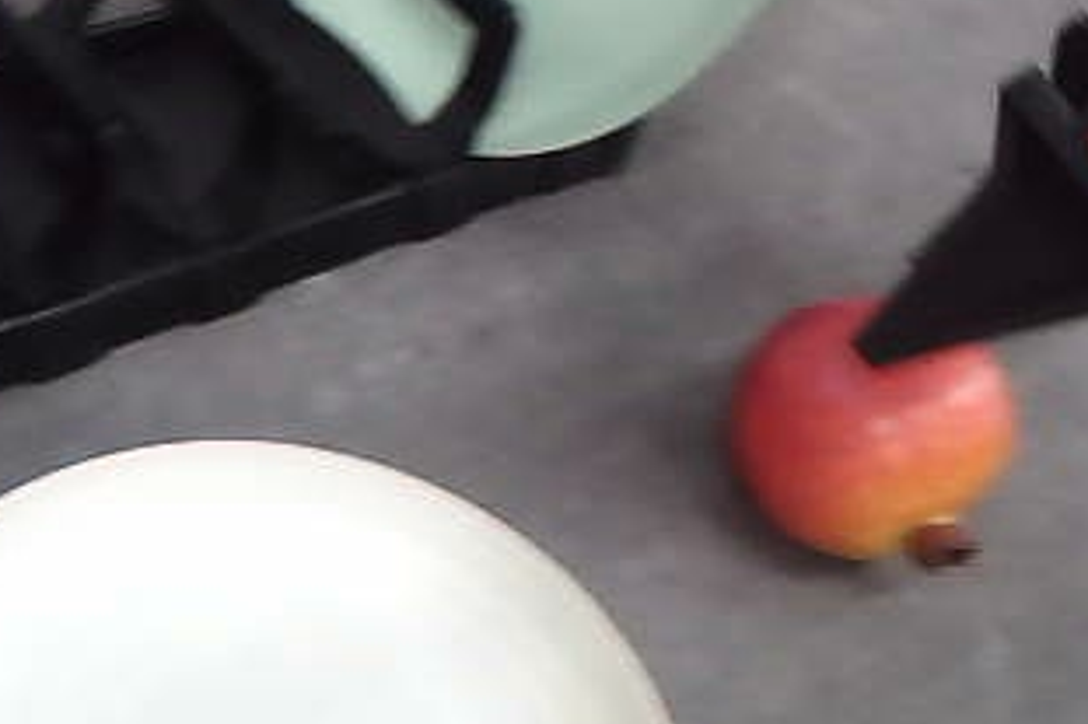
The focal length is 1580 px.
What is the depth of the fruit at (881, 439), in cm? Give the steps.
Real size ≈ 7.6 cm
Edge pixels: (743, 385), (990, 482)
Apparent size = √((990 - 743)² + (482 - 385)²) = 265 px
Distance = focal length × real size / apparent size = 1580 × 7.6 / 265 = 45.3 cm
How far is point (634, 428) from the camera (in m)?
0.510
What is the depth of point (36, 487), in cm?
41.1
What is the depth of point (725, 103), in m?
0.627
